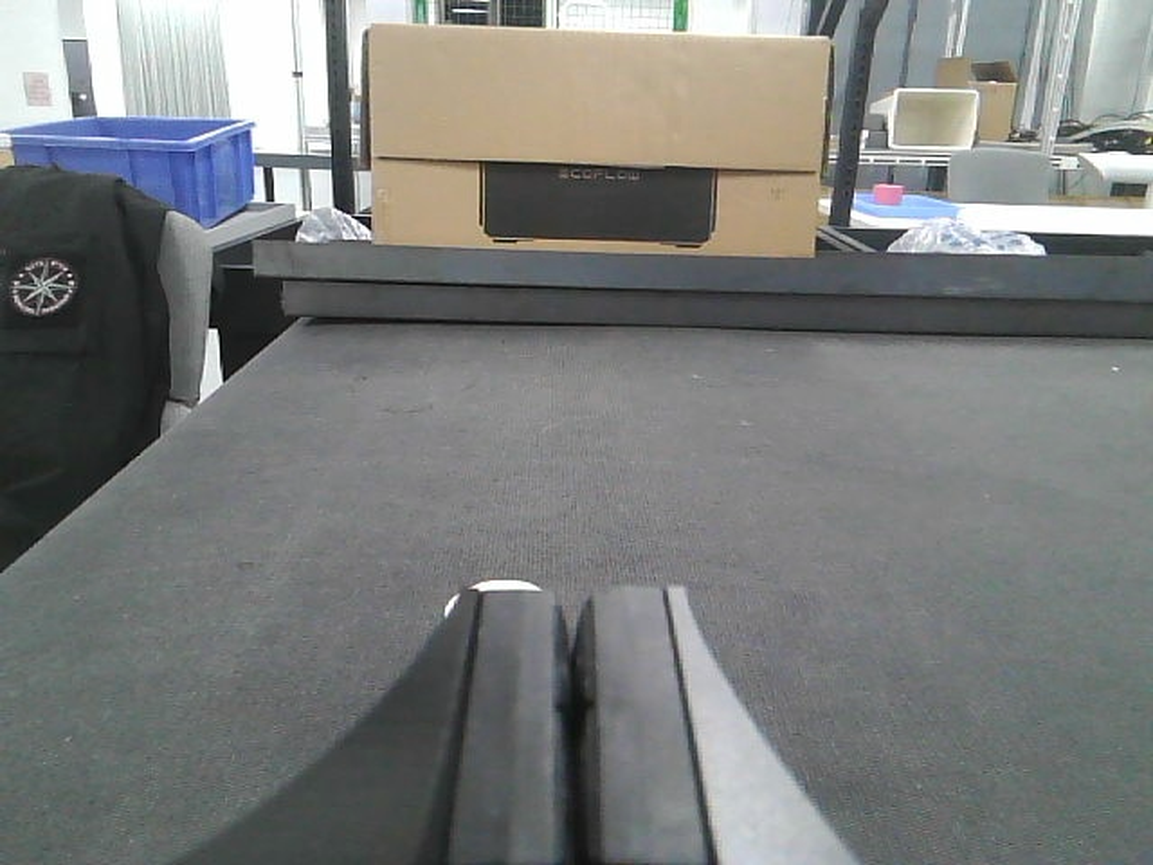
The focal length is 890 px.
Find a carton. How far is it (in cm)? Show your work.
Pixel: (595, 136)
Opposite edges: (367, 133), (822, 148)
Size in the image = sqrt((822 - 367)^2 + (148 - 133)^2) = 455 px
Actual size: about 46.0 cm
Depth = focal length * actual size / size in the image = 890 * 46.0 / 455 = 90.0 cm
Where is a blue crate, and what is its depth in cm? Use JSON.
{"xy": [136, 161], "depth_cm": 141.4}
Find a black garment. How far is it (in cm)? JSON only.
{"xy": [63, 345], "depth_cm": 100.8}
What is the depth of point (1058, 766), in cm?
32.5
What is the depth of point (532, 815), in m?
0.071
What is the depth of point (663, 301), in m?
0.908
